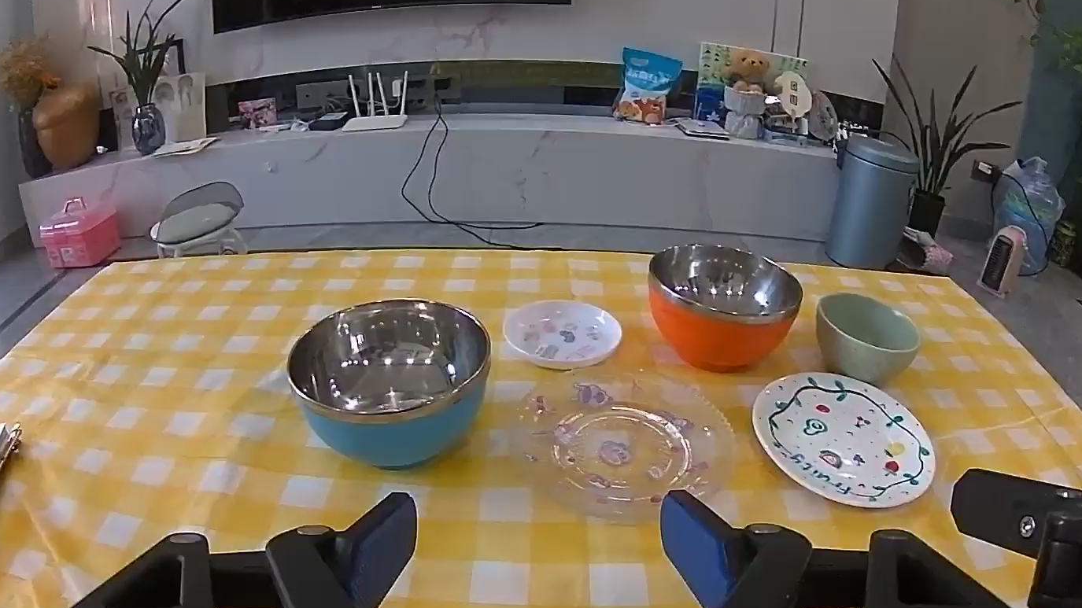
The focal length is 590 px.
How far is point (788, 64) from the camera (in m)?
1.66
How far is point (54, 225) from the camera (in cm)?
151.2
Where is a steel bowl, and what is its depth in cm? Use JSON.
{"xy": [388, 382], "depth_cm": 37.6}
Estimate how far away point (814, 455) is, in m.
0.37
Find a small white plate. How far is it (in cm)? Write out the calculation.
Position in the image: (555, 333)
Edge pixels: (504, 335), (621, 335)
Size in the image = 621 − 504 = 117 px
True size ≈ 9.6 cm
Distance from the camera = focal length × true size / size in the image = 590 × 9.6 / 117 = 48.4 cm
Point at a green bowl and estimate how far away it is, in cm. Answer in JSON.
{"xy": [882, 329], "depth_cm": 45.6}
